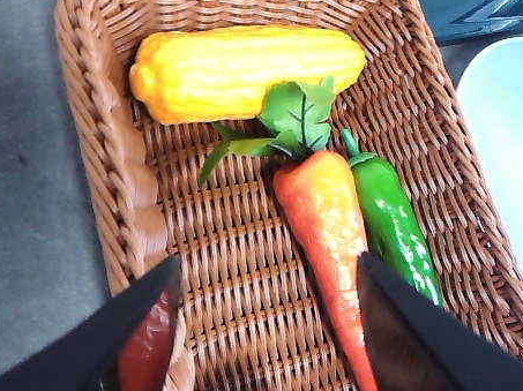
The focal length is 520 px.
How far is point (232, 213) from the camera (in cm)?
27.1
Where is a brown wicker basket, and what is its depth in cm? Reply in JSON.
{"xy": [254, 332], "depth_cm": 25.6}
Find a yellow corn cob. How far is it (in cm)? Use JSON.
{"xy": [210, 75], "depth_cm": 23.8}
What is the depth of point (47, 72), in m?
0.27
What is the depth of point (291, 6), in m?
0.29
